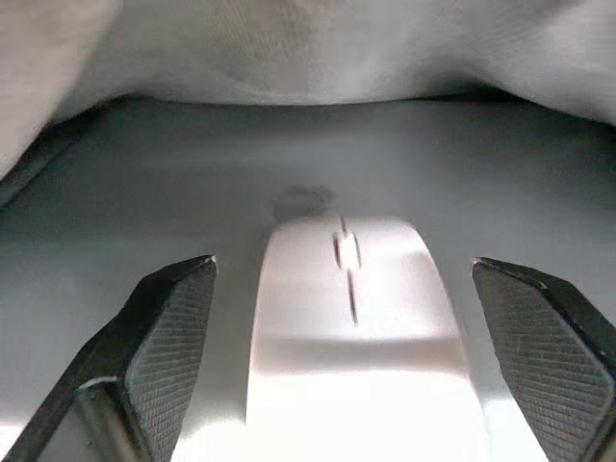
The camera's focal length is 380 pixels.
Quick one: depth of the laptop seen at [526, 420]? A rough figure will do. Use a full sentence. I can't answer that: there isn't a laptop in the photo.
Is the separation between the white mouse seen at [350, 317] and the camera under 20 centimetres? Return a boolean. True
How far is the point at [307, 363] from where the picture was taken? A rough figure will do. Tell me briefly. 9 centimetres or so.
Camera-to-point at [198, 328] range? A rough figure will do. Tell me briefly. Around 9 centimetres.
